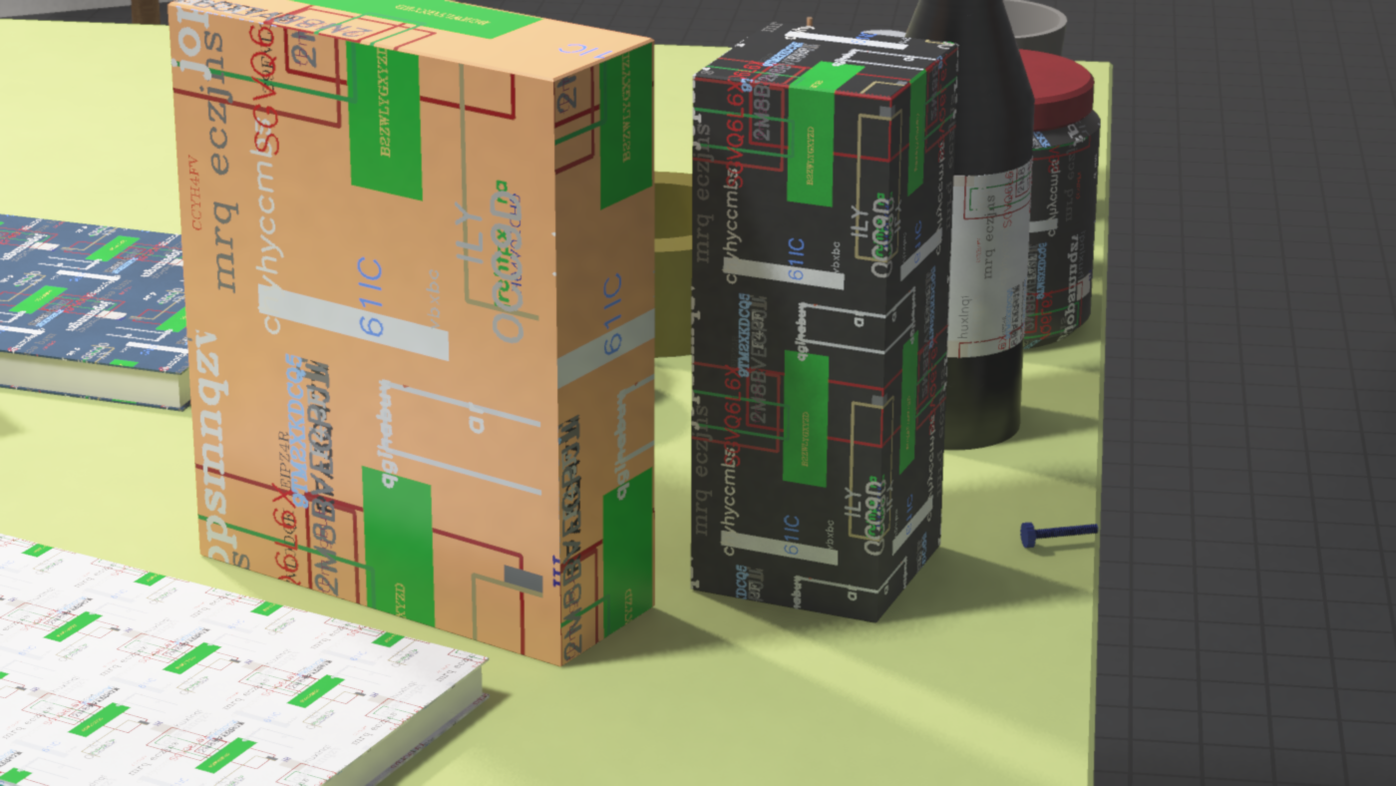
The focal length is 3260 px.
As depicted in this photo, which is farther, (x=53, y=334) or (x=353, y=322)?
(x=53, y=334)

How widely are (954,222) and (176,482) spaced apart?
31.9 centimetres

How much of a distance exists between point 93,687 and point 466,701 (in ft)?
0.404

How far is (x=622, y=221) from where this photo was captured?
109.4 cm

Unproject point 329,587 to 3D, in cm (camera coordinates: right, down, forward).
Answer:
(-13.3, 7.0, 117.2)

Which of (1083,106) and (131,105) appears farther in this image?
(131,105)

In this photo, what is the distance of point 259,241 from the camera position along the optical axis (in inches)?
44.76

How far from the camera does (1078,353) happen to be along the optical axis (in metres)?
1.399

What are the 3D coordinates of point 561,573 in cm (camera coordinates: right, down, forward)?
(-4.6, 6.1, 110.9)

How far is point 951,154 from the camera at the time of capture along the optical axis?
3.787ft

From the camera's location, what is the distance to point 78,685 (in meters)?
1.076

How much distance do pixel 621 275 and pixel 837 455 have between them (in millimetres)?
103

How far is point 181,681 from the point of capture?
3.538ft

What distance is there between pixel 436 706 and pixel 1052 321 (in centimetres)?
42.3

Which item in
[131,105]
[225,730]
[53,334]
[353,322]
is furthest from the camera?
[131,105]

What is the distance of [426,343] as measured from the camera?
1.108 meters

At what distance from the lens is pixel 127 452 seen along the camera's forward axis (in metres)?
1.295
